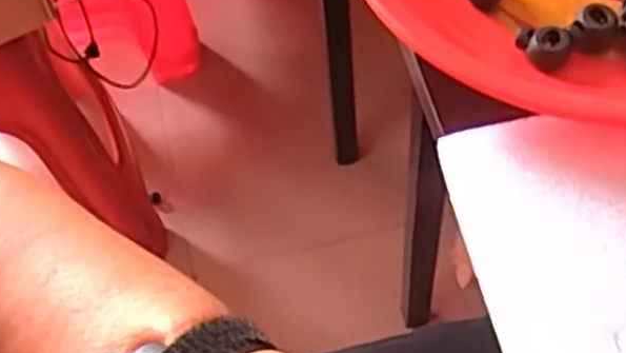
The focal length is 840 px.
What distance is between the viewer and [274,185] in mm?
1236

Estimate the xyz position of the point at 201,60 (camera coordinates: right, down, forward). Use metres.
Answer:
(-0.167, -0.173, 1.290)

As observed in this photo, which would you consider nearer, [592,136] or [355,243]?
[592,136]

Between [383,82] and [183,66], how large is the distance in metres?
0.30

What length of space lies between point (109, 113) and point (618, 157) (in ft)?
3.17

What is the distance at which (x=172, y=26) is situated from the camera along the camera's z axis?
1229 millimetres

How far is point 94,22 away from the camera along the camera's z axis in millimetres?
1162

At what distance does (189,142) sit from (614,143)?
40.03 inches

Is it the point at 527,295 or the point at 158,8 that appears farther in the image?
the point at 158,8

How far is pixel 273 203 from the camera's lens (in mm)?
1216

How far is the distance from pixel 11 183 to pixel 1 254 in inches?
1.49

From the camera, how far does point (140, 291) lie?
0.931 feet

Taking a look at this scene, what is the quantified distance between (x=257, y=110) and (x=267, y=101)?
2.1cm

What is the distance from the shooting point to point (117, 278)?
0.949 ft

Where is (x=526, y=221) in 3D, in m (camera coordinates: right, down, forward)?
(0.078, 0.016, 0.303)

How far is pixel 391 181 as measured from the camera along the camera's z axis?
117.1 cm

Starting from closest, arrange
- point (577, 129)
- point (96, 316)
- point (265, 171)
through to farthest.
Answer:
point (96, 316), point (577, 129), point (265, 171)

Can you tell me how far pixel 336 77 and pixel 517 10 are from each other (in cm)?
85.5

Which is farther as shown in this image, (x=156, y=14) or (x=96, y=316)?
(x=156, y=14)

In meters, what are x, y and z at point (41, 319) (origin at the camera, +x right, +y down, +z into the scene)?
(-0.091, 0.048, 0.286)

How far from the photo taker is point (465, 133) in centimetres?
32.4

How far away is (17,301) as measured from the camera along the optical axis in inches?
11.47

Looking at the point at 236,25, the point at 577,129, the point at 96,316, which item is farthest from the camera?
the point at 236,25
